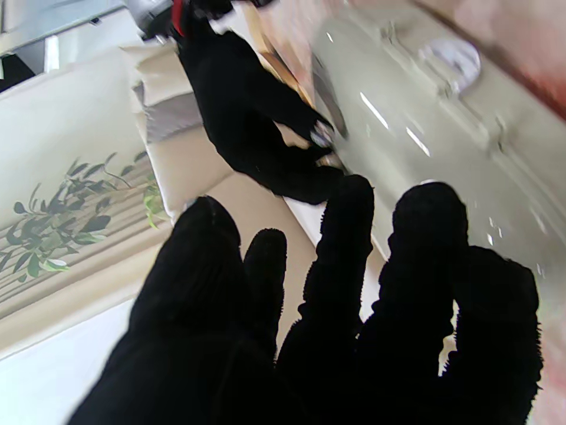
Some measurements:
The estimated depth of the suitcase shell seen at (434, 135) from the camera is 190 mm.
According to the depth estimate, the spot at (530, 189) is 159 mm from the camera.
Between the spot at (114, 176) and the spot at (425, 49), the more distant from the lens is the spot at (114, 176).
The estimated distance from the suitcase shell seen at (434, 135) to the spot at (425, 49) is 55 mm.
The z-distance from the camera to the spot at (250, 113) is 224 mm.
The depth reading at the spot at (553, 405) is 330 mm.
